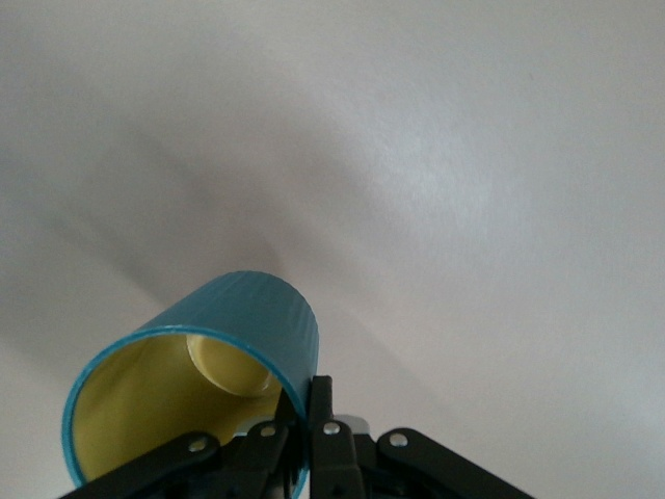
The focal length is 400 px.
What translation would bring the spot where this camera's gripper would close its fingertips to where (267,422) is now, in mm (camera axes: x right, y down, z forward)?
(-9, -8, -44)

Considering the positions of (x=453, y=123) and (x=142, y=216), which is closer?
(x=453, y=123)

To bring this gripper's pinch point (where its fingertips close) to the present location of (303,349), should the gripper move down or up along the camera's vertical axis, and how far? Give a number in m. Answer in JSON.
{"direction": "up", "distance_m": 0.020}

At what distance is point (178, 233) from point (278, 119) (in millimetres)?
102

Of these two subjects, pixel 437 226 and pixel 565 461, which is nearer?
pixel 437 226

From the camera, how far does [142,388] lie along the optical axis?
170mm

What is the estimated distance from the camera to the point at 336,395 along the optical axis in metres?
0.299

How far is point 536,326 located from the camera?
28.1 cm

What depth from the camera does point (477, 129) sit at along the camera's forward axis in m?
0.248

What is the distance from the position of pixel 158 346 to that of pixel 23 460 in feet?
0.809

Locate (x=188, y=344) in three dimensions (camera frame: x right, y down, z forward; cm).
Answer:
(-7.6, 4.9, 20.8)

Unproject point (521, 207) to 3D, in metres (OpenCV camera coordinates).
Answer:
(0.120, -0.028, 0.259)

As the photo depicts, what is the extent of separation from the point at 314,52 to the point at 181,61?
0.081 meters

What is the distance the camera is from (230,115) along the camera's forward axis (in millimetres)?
250

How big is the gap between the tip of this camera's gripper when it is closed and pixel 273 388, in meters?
0.055

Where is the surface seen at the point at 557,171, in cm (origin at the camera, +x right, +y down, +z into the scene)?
(14.1, -5.1, 25.3)

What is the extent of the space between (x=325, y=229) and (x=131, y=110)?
143 millimetres

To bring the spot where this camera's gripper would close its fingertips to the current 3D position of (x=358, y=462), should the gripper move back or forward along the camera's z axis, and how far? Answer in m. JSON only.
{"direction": "back", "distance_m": 0.057}

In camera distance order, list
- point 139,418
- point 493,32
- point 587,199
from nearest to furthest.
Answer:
point 139,418 < point 493,32 < point 587,199

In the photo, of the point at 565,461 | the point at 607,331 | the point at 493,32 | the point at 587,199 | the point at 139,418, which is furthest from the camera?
the point at 565,461

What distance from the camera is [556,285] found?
27.2 cm

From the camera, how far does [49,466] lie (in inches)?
12.70

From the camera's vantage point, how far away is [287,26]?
0.236 meters

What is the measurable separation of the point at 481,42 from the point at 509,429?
0.891ft

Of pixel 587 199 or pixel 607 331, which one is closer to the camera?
pixel 587 199

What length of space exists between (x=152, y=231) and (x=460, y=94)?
8.58 inches

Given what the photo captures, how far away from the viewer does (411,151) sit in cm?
25.3
